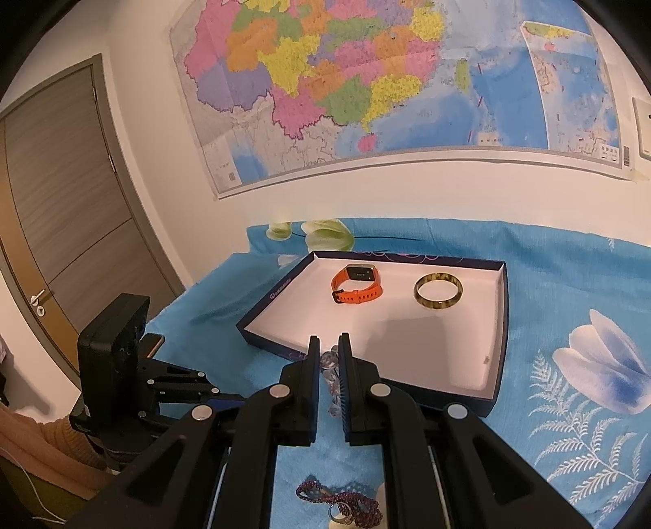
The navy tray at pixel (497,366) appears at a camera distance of seven inches.
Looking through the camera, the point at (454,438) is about two inches away.
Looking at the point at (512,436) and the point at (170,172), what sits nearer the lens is the point at (512,436).
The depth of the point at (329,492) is six inches.
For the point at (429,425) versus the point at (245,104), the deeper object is the point at (245,104).
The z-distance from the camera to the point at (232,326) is fourteen inches.
